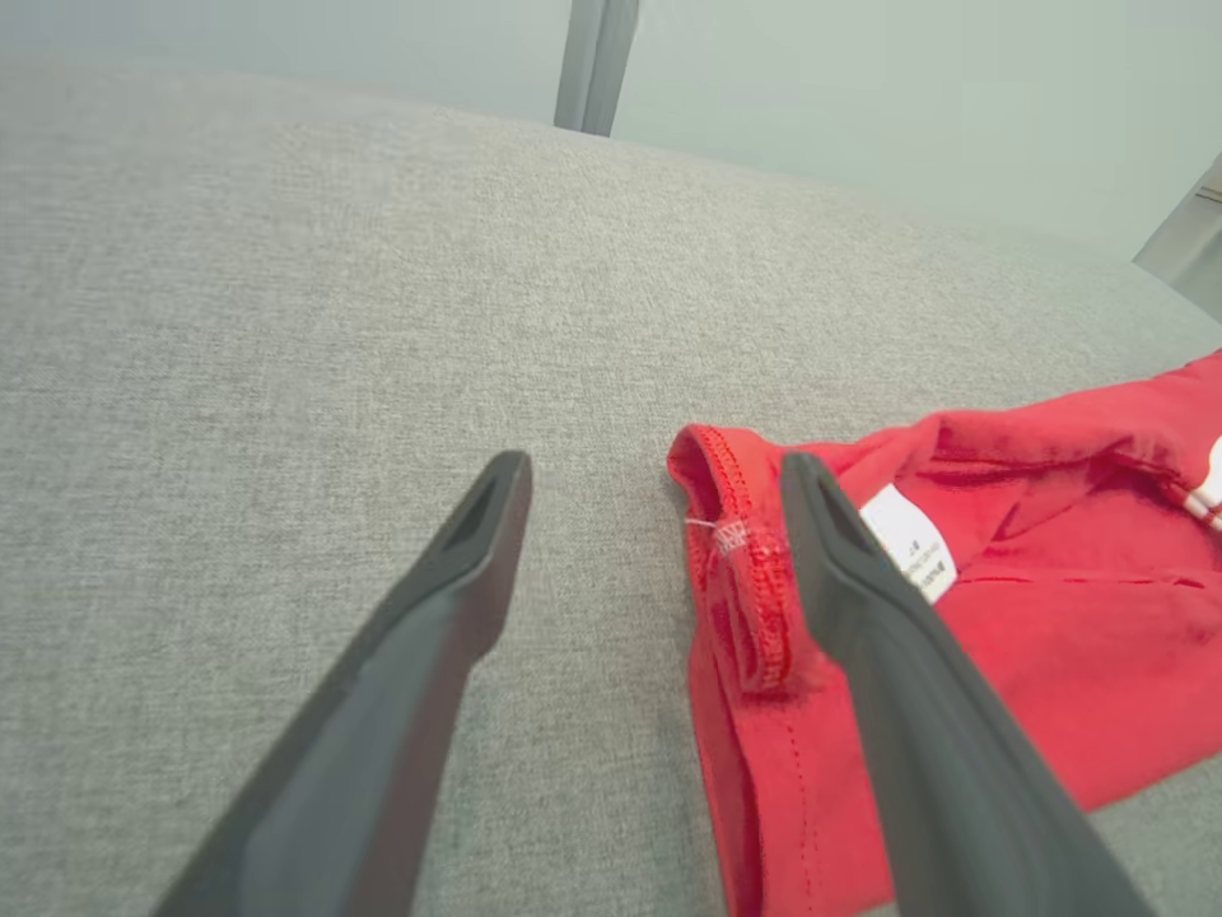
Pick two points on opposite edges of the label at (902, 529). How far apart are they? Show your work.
Actual size ≈ 3.0 cm
Edges: (875, 494), (948, 587)
Size in the image = √((948 − 875)² + (587 − 494)²) = 118 px
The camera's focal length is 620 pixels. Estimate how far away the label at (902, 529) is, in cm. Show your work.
Depth = focal length × actual size ÷ size in the image = 620 × 3.0 ÷ 118 = 15.8 cm
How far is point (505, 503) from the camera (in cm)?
9.0
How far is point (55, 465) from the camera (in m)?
0.147
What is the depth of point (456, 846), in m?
0.125
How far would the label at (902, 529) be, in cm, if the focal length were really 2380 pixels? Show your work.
Depth = focal length × actual size ÷ size in the image = 2380 × 3.0 ÷ 118 = 60.5 cm
